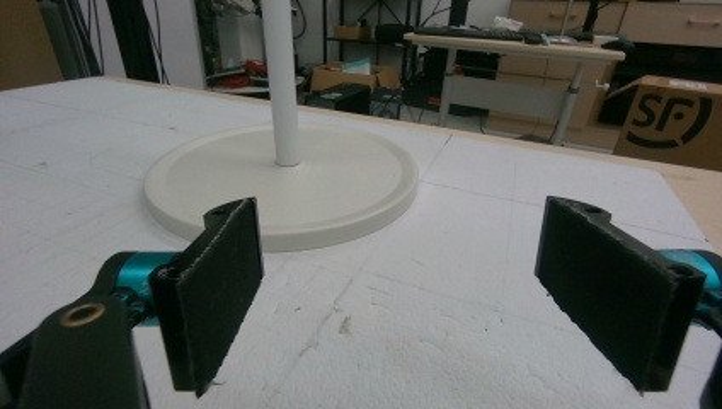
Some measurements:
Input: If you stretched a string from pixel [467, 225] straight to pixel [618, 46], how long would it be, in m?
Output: 1.463 metres.
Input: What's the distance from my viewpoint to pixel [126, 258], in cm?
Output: 7.2 centimetres.
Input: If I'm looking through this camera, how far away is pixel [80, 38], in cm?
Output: 124.9 centimetres.
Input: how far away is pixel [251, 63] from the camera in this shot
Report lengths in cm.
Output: 284.5 centimetres.
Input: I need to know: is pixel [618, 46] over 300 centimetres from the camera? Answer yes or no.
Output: No.
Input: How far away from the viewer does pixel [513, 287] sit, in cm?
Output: 19.5 centimetres.
